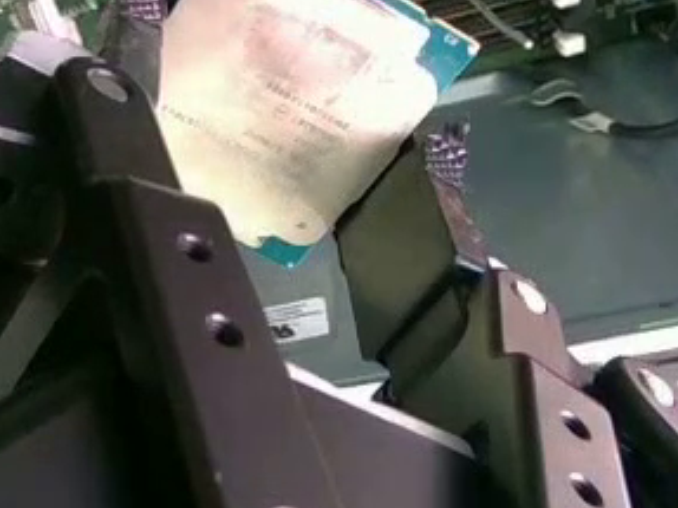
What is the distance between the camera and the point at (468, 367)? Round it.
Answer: About 11 centimetres.
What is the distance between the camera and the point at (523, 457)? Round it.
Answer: About 9 centimetres.
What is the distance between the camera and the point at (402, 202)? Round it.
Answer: About 15 centimetres.
